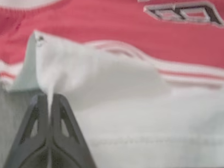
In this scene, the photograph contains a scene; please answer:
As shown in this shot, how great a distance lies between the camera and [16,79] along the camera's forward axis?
0.14 metres

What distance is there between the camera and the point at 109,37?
7.78 inches

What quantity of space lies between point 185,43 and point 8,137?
15.2cm

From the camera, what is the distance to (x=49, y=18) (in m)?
0.20

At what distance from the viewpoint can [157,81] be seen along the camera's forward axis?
0.16 metres

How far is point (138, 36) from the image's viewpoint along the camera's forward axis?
0.21m

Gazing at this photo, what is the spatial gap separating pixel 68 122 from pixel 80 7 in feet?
0.50

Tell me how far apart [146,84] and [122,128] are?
0.04m

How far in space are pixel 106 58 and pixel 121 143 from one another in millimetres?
44

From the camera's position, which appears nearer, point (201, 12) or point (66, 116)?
point (66, 116)

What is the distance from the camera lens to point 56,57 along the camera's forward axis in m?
0.13

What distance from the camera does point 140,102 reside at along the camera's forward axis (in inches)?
6.07

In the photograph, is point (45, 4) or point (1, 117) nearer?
point (1, 117)

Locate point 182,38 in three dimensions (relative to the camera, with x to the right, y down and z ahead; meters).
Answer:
(0.054, -0.036, 0.228)

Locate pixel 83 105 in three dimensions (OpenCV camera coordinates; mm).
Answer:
(-14, 10, 134)

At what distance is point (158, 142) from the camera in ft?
0.45

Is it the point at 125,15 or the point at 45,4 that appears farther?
the point at 125,15
